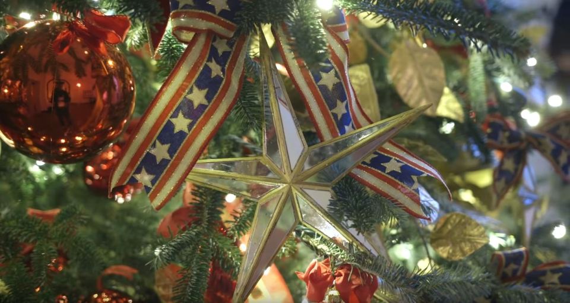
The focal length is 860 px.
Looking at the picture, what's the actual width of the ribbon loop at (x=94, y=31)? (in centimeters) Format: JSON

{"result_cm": 4.1}

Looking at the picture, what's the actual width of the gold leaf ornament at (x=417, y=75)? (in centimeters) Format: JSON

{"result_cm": 6.8}

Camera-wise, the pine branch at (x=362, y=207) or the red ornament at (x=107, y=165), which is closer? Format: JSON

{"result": "pine branch"}

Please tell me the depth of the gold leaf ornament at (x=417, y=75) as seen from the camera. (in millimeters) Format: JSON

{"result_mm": 1075}

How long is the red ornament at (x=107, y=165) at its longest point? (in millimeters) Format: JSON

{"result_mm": 102}

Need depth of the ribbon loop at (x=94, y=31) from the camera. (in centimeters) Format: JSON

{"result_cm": 79.5}

